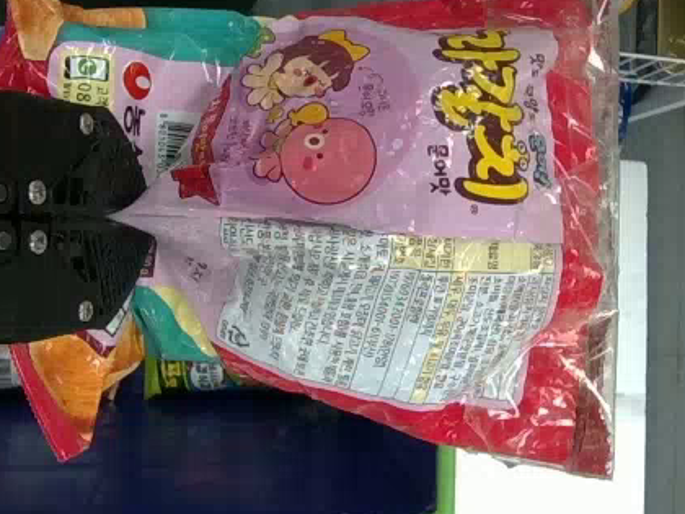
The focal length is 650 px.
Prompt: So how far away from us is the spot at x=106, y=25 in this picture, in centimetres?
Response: ~20.1 centimetres.

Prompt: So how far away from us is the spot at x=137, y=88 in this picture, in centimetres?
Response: ~19.5 centimetres.

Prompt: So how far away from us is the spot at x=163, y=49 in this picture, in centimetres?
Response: ~19.9 centimetres.

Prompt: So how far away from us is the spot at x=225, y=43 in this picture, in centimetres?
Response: ~20.6 centimetres.

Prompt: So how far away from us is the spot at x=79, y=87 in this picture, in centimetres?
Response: ~18.8 centimetres.

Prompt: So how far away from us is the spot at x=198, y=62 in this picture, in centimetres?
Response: ~20.2 centimetres.

